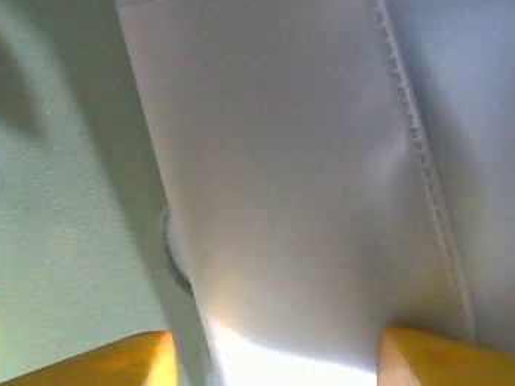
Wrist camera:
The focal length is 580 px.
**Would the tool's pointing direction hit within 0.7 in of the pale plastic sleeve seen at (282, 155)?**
No.

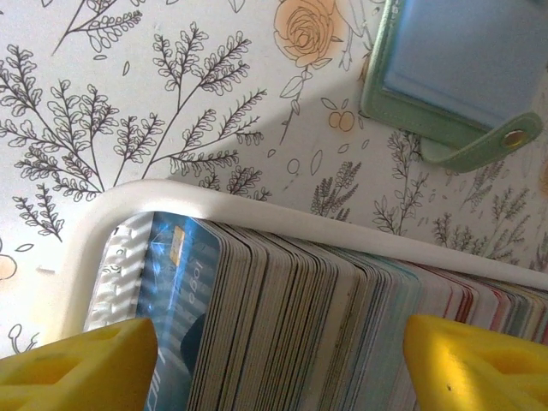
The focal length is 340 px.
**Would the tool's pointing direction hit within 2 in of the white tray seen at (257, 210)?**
Yes.

